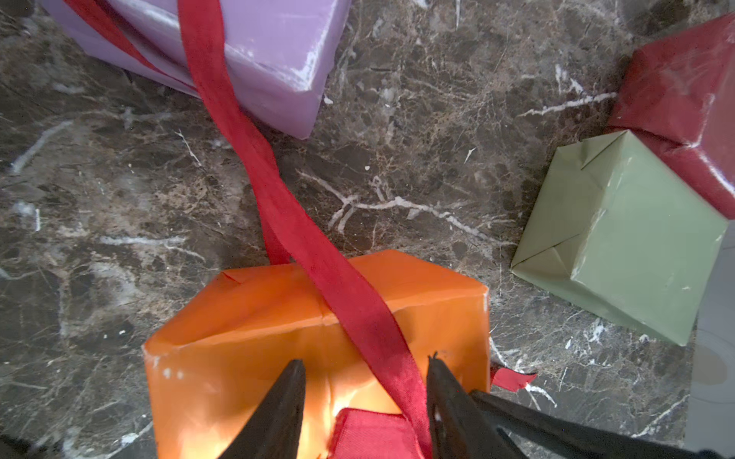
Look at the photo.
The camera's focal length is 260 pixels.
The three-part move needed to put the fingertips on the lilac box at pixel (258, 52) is 47 millimetres left, 102 millimetres up and 74 millimetres forward.
